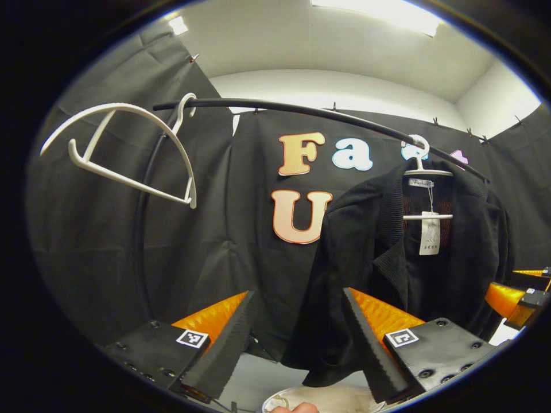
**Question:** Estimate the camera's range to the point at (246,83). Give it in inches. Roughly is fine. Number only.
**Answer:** 59

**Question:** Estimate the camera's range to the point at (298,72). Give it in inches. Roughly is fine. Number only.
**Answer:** 56

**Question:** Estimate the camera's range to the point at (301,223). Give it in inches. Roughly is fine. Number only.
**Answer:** 39

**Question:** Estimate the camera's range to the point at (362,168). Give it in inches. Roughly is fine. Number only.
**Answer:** 36

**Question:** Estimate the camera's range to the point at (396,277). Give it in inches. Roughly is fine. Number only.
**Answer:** 9

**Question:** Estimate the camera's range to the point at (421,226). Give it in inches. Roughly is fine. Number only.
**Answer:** 10

